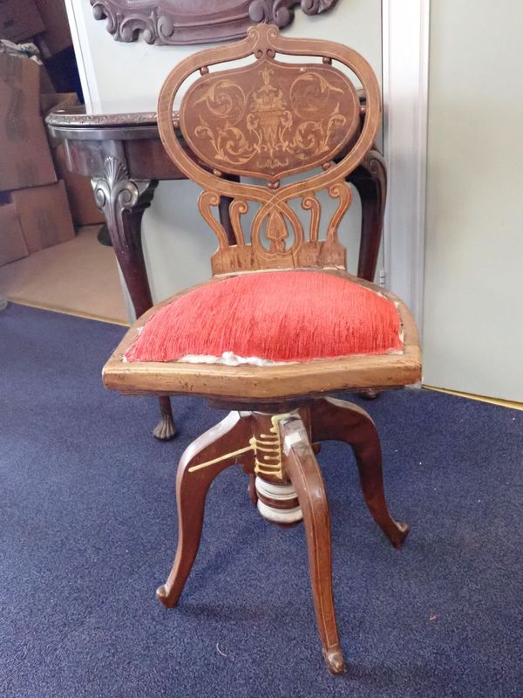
Depth estimate for the red fringed seat cushion at (x=272, y=320), please. 1.24 metres
Give the 3D distance separating the carved table leg at (x=129, y=245) and the wooden chair leg at (x=315, y=533). 0.69 metres
From the camera's viewpoint, is the wooden side table at (x=138, y=176) closer in than the wooden chair leg at (x=315, y=533)? no
what is distance of the carved table leg at (x=129, y=245) to the camera 1.66 metres
